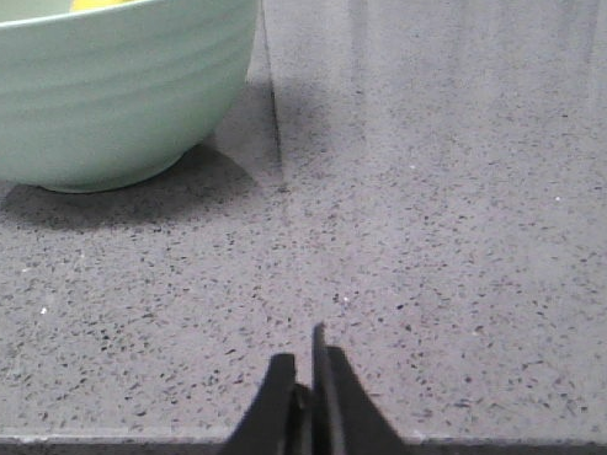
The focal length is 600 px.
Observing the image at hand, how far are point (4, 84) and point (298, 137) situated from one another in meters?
0.164

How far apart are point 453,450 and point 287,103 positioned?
0.269 m

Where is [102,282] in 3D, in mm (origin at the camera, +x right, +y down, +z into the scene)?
(-81, 22, 244)

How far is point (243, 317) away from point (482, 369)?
0.084 metres

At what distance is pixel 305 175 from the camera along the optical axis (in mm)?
309

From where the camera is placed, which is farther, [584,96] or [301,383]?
[584,96]

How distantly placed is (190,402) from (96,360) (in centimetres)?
4.1

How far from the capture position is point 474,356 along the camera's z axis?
0.195 metres

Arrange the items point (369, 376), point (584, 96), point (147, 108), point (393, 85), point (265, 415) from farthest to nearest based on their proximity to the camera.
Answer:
point (393, 85), point (584, 96), point (147, 108), point (369, 376), point (265, 415)

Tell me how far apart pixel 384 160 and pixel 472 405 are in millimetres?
161

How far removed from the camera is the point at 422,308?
216 mm

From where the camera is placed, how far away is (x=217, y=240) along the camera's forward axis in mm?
263

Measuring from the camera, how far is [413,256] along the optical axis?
0.243 metres

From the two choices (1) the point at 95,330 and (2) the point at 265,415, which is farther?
(1) the point at 95,330

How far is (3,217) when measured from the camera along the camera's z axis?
295 mm

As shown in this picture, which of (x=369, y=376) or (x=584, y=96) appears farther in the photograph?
(x=584, y=96)

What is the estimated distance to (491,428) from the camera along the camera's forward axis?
0.564 ft

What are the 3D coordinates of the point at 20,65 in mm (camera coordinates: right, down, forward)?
(-102, -58, 220)

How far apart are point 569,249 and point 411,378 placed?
0.094 metres

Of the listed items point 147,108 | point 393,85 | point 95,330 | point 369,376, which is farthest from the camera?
point 393,85

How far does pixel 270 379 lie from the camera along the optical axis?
0.099 m

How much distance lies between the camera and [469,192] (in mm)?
281

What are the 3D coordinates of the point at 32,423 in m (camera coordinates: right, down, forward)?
(-0.083, 0.060, 0.186)
